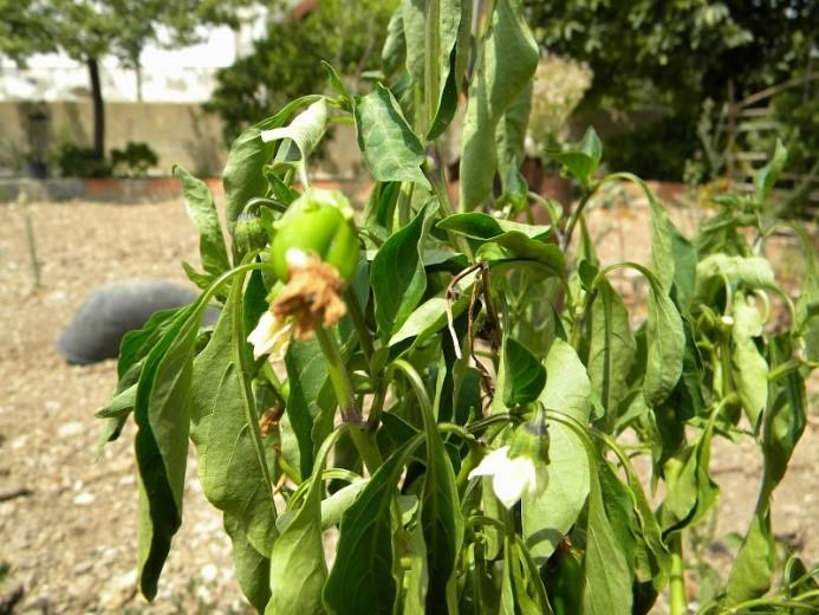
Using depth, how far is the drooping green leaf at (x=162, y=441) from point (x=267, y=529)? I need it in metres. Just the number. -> 0.057
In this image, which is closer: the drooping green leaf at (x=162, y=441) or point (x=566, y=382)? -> drooping green leaf at (x=162, y=441)
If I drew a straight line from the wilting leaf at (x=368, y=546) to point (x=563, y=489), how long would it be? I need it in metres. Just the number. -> 0.076
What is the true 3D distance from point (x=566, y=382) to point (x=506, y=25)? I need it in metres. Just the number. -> 0.138
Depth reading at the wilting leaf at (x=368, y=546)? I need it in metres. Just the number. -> 0.392
